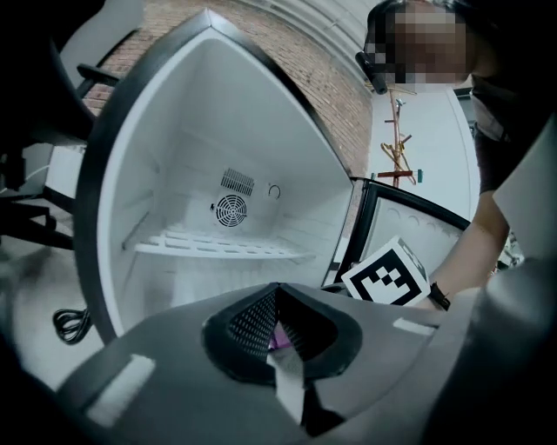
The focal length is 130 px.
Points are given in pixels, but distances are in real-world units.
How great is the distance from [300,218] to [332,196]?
111 millimetres

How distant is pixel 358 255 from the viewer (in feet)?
0.870

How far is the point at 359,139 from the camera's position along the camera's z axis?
1.166m

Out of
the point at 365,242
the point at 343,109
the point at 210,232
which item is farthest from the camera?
the point at 343,109

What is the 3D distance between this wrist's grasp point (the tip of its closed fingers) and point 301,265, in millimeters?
259

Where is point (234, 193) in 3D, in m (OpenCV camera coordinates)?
(-0.109, -0.070, 0.320)

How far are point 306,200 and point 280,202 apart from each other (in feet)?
0.313

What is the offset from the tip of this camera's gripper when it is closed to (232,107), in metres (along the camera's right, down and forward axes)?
(-0.071, -0.215, 0.036)

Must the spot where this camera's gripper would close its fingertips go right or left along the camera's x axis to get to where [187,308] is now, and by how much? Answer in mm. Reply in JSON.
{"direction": "left", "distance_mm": 61}

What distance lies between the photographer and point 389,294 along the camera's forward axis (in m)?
0.090

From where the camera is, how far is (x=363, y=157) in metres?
1.237

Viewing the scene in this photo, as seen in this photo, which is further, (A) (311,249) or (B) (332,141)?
(A) (311,249)

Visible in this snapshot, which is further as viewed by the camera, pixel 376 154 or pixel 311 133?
pixel 376 154

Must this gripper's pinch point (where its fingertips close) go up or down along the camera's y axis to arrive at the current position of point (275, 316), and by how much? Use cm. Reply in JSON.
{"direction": "down", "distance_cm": 2.8}

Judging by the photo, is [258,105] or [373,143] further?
[373,143]

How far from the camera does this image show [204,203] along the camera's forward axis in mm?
277

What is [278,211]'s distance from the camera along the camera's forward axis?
439 mm

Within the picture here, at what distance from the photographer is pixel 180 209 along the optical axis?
243 millimetres

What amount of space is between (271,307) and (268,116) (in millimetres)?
220

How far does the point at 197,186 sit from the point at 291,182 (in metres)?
0.274

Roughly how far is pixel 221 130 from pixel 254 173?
14.8 cm

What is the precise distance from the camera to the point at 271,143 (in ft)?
0.739

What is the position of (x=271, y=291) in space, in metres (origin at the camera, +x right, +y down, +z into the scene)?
(-0.005, 0.054, 0.092)

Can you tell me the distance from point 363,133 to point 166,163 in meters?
1.809

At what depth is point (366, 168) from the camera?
1.290 m

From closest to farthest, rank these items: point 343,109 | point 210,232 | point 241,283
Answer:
point 210,232 < point 241,283 < point 343,109

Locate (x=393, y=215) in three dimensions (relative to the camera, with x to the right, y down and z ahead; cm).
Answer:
(27.0, -1.4, 24.7)
